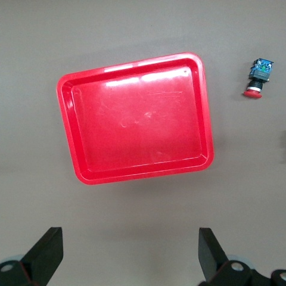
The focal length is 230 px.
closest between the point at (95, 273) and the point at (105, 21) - the point at (105, 21)
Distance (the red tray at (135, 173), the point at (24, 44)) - 0.397m
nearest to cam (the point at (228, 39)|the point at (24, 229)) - the point at (228, 39)
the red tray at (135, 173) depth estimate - 0.554m
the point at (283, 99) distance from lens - 0.515m
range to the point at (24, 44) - 0.539m
